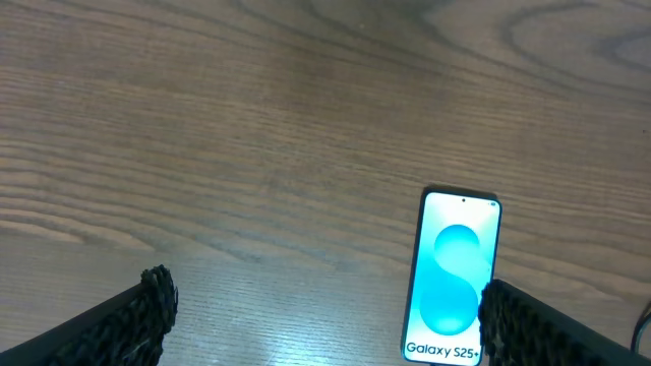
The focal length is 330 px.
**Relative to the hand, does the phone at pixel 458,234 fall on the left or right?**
right

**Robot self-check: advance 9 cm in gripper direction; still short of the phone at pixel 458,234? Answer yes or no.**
yes

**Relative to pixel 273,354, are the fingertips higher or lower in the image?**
higher

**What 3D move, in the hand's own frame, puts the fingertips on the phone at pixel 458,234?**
right by 12.0 cm; down by 10.4 cm; forward by 18.2 cm

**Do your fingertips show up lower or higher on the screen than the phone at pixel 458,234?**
lower

